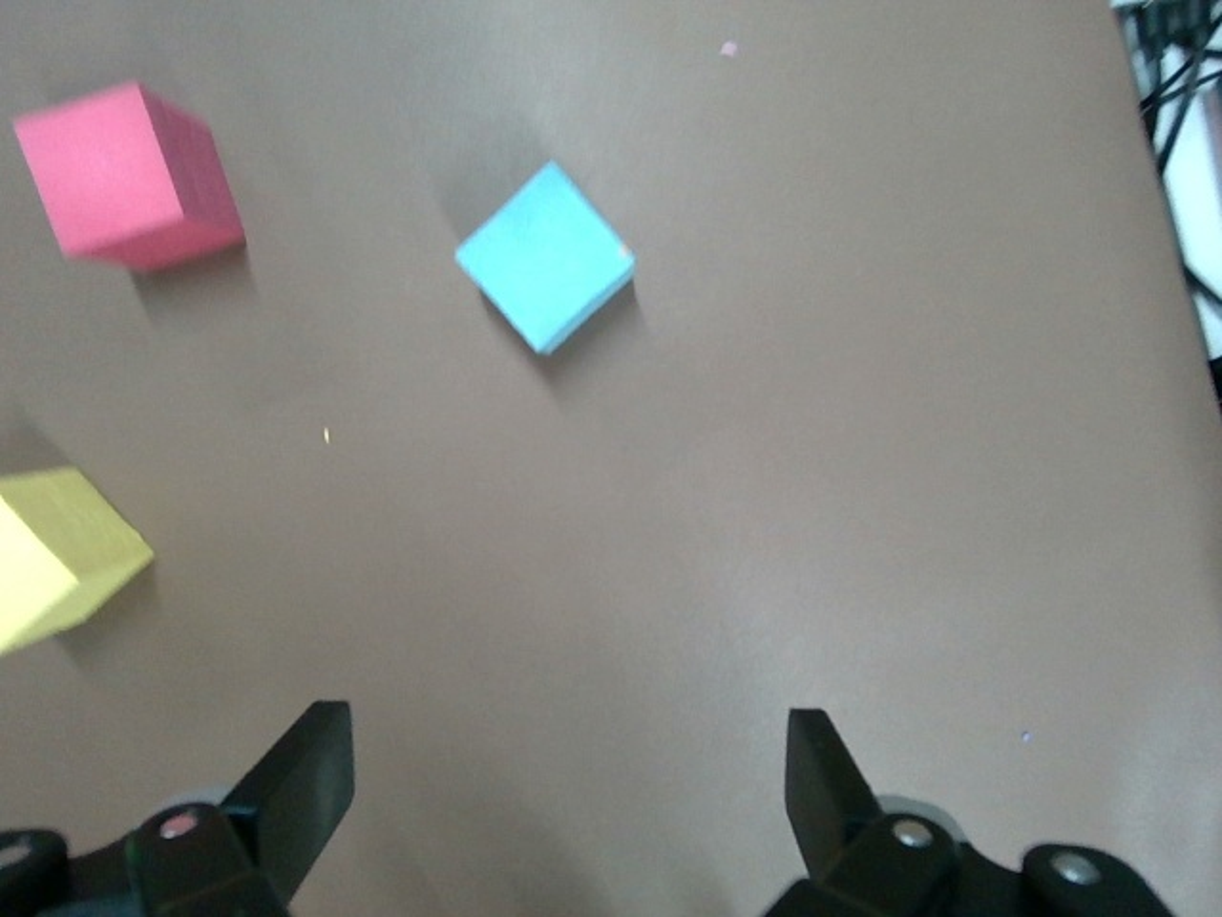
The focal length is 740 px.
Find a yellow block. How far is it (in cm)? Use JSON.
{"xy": [60, 554], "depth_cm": 35.4}
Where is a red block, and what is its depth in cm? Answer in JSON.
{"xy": [130, 172], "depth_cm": 32.8}
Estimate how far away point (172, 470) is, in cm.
40.7
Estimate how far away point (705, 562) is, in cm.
41.9
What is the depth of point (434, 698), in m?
0.43
